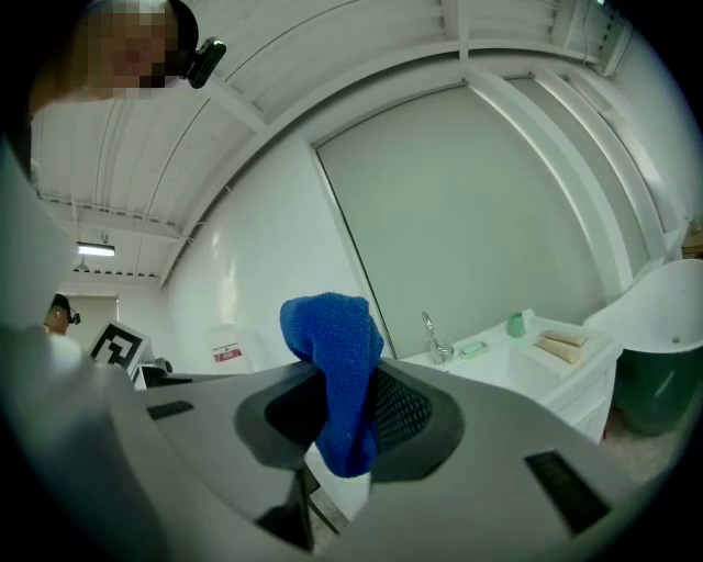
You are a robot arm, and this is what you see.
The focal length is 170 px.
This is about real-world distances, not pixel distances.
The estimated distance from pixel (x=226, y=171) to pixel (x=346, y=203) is 146 cm.
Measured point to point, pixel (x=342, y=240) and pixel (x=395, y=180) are 58 cm apart.
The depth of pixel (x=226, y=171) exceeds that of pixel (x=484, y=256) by 55 cm.
